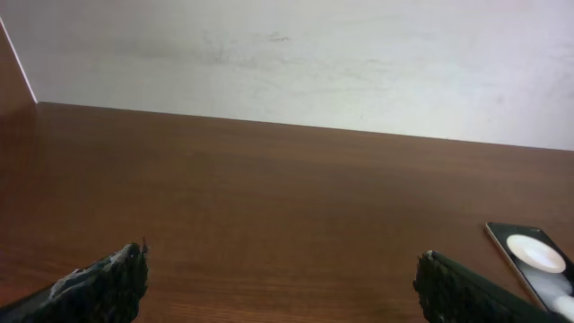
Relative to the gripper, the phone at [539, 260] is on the right.
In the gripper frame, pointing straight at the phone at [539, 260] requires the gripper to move down.
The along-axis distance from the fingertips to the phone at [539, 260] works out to 0.179 m.
